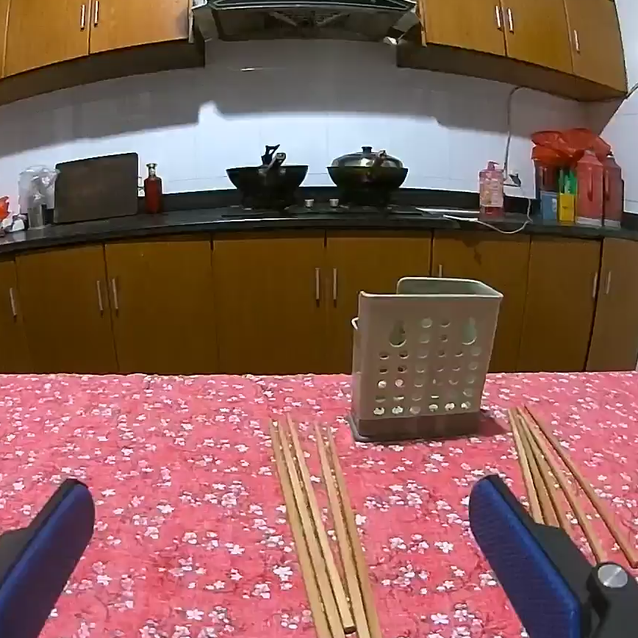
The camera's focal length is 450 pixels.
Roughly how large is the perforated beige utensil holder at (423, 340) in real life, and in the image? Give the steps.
True size ≈ 15.6 cm
Opposite edges: (425, 438), (427, 278)
Apparent size = √((427 - 425)² + (438 - 278)²) = 160 px
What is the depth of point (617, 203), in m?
1.62
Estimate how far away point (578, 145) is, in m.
1.64
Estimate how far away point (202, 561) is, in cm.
27.6
